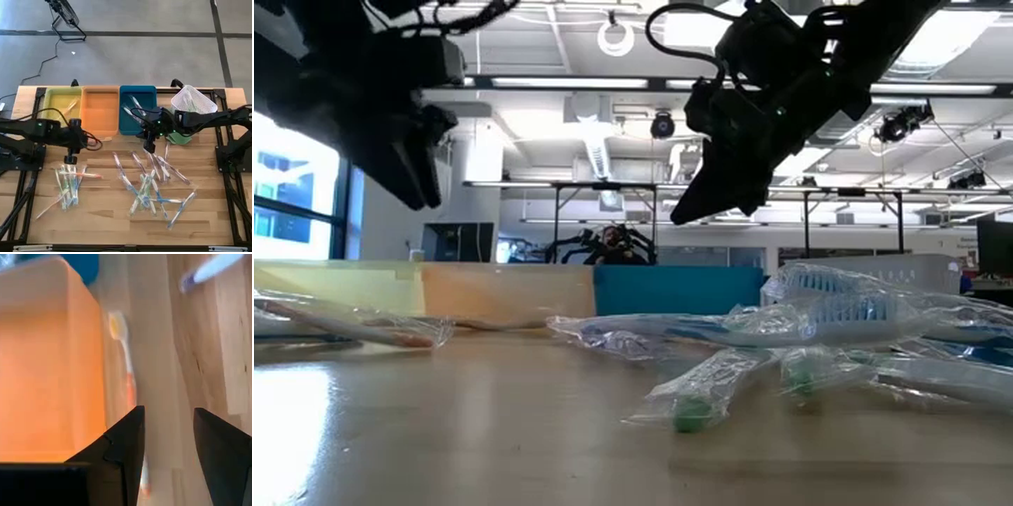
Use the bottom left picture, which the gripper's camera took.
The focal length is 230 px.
The left/right gap between the gripper fingers and the orange-handled toothbrush at (127,359) measures 34 mm left.
The orange-handled toothbrush at (127,359) sits 241 mm from the camera.
